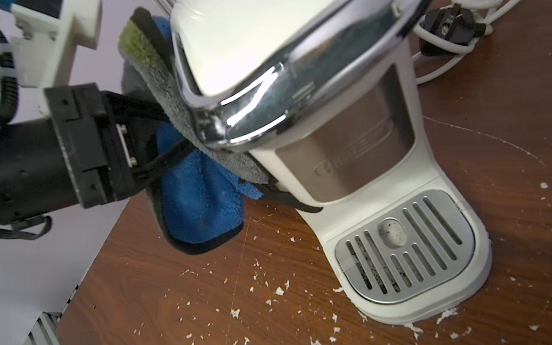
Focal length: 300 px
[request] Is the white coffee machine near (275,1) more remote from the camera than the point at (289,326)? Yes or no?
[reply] no
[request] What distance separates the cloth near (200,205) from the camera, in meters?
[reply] Around 0.230 meters.
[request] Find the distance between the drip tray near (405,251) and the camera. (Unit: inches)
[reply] 10.1 inches or so.
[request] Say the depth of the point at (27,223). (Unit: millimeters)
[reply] Somewhere near 169 millimeters.
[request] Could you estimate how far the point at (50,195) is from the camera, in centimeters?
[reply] Depth: 16.5 centimeters.
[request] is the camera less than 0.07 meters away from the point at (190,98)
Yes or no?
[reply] no
